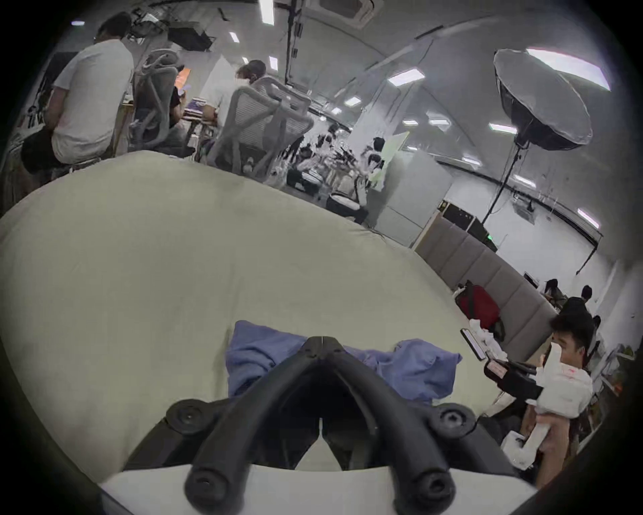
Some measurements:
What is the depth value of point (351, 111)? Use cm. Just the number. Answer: 595.4
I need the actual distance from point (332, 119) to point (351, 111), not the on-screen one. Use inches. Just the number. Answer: 31.4
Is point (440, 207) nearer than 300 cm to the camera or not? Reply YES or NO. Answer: NO.
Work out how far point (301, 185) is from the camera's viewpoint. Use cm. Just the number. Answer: 350.5
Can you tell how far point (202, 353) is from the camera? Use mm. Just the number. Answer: 188
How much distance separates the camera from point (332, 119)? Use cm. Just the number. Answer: 622.4
